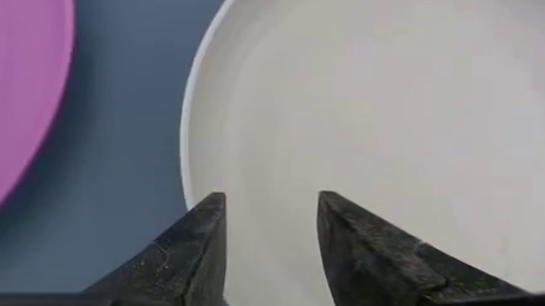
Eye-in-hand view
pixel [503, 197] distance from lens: 7in.
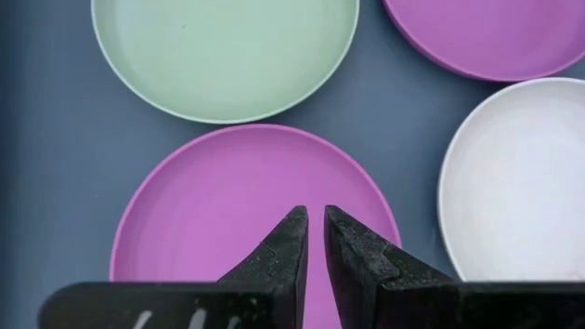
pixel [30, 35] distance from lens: 9in.
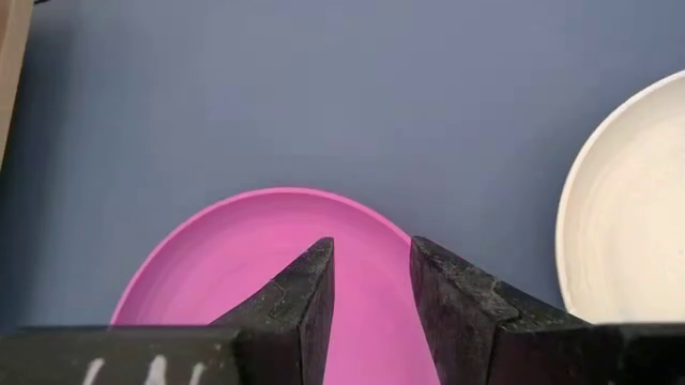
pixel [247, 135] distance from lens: 9in.
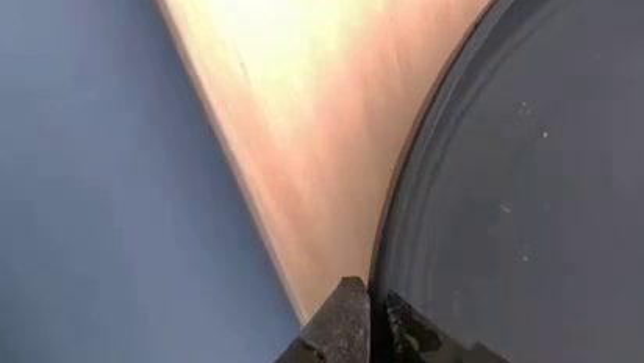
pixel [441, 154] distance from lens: 5in.
